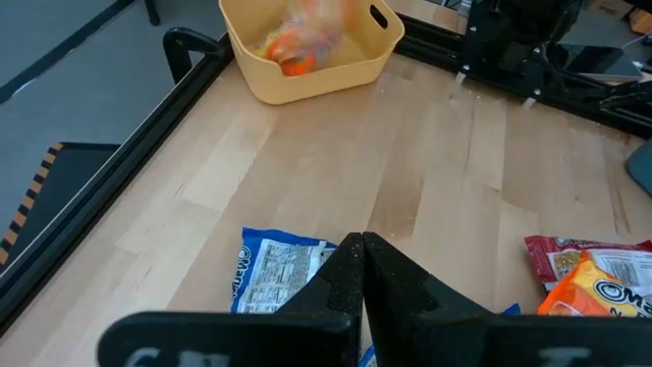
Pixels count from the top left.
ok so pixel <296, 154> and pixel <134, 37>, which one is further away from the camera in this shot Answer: pixel <134, 37>
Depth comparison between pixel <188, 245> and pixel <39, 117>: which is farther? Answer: pixel <39, 117>
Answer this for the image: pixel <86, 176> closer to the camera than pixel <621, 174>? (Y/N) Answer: N.
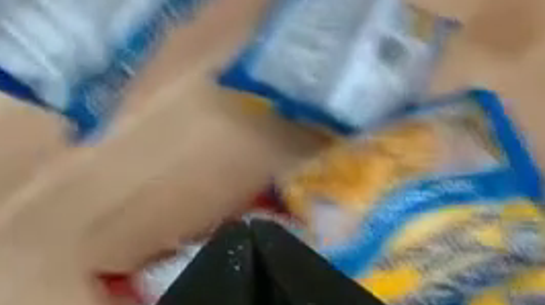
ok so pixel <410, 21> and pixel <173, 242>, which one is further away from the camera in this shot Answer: pixel <410, 21>
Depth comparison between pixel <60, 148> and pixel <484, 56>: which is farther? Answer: pixel <484, 56>
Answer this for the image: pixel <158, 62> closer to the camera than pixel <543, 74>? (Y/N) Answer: Y.
